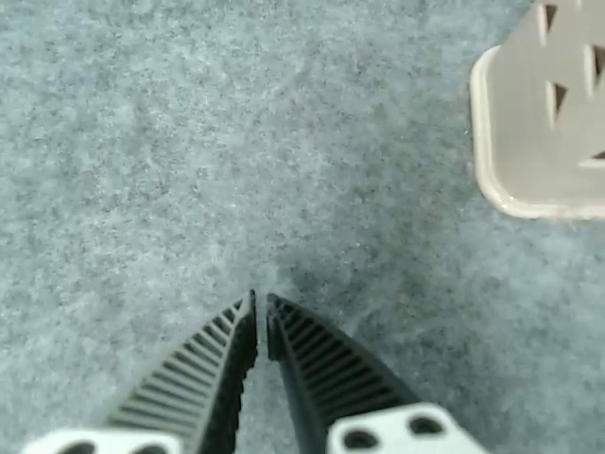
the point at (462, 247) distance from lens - 5.8 in.
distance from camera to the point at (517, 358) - 5.7 in.
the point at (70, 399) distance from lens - 5.5 in.
